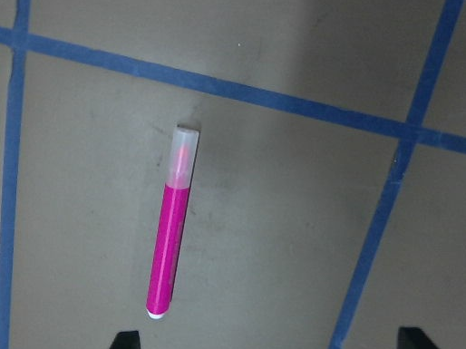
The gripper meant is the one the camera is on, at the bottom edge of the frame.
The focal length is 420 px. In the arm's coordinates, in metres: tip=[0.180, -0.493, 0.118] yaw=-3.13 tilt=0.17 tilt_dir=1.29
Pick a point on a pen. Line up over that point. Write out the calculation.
Pen: at (169, 235)
Where the gripper would land: (262, 224)
Offset right in the picture: about -0.060 m
Offset up in the picture: about -0.003 m
Picture right, in the arm's axes = (cos(yaw), sin(yaw)) = (cos(-3.13), sin(-3.13)) = (-1.000, -0.012)
Picture up, in the arm's axes = (-sin(yaw), cos(yaw)) = (0.012, -1.000)
Move = offset right * picture right + offset up * picture up = -0.060 * (-1.000, -0.012) + (-0.003) * (0.012, -1.000) = (0.060, 0.004) m
Target = tip + move = (0.180, -0.493) + (0.060, 0.004) = (0.240, -0.489) m
Distance to move = sqrt(0.060^2 + 0.004^2) = 0.060 m
Lined up before moving (within 0.02 m)? 0.060 >= 0.02, so no
